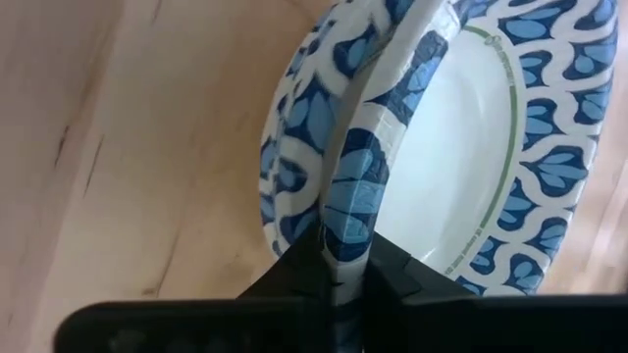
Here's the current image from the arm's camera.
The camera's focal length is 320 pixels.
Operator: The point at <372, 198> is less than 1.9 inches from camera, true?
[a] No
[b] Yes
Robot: [a]
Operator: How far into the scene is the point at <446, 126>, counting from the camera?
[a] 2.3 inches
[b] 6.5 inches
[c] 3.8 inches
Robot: [b]
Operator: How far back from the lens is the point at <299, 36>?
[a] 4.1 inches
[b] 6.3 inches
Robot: [b]
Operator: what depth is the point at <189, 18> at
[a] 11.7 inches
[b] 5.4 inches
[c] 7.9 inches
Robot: [b]
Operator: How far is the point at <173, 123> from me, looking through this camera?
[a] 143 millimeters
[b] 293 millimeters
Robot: [a]
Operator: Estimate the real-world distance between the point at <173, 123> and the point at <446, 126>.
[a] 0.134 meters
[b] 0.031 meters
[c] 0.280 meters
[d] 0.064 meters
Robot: [a]
